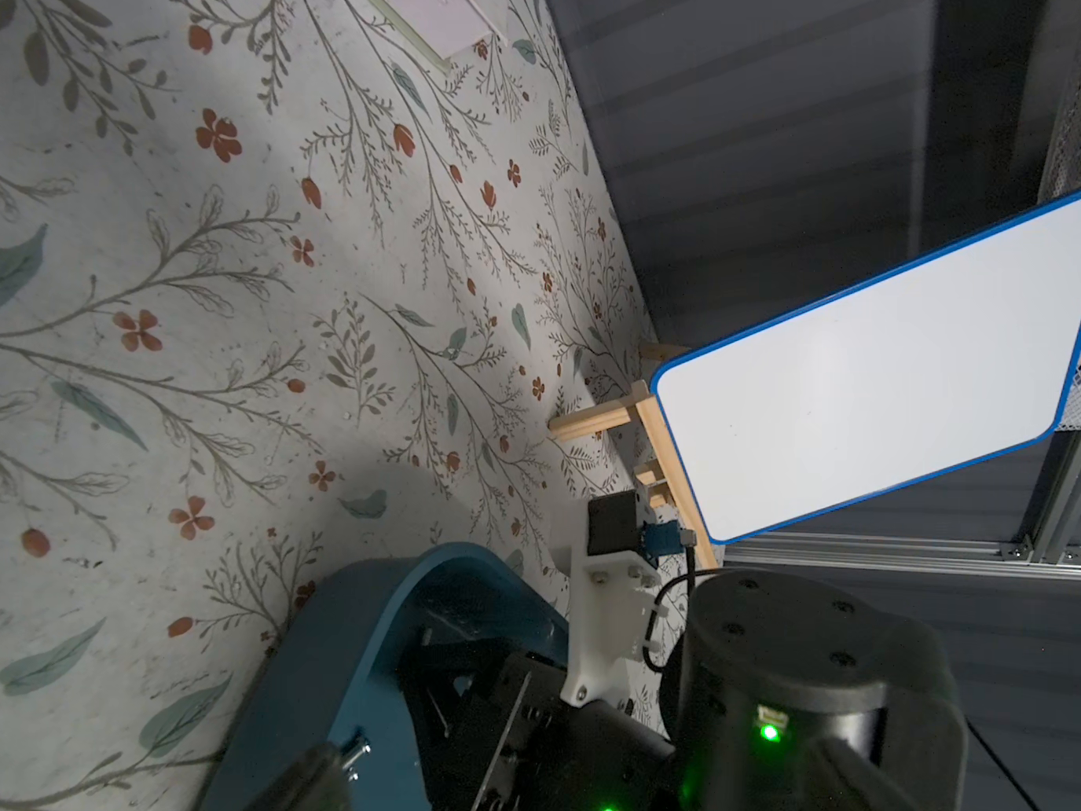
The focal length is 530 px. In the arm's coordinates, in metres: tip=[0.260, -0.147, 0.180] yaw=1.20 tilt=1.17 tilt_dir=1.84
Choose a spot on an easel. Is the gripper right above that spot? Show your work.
Easel: pixel (661, 475)
Spot straight below the gripper: (118, 663)
Offset right in the image ≈ 0.343 m
Offset up in the image ≈ 0.084 m
Image right, in the arm's axes = (cos(yaw), sin(yaw)) = (cos(1.20), sin(1.20)) = (0.362, 0.932)
Image up, in the arm's axes = (-sin(yaw), cos(yaw)) = (-0.932, 0.362)
Move = offset right × image right + offset up × image up = 0.343 × (0.362, 0.932) + 0.084 × (-0.932, 0.362) = (0.046, 0.350) m
Goal = tip + move = (0.260, -0.147) + (0.046, 0.350) = (0.306, 0.203) m
Length of the move = √(0.046² + 0.350²) = 0.353 m
Lined up (within 0.02 m)? 0.353 ≥ 0.02, so no
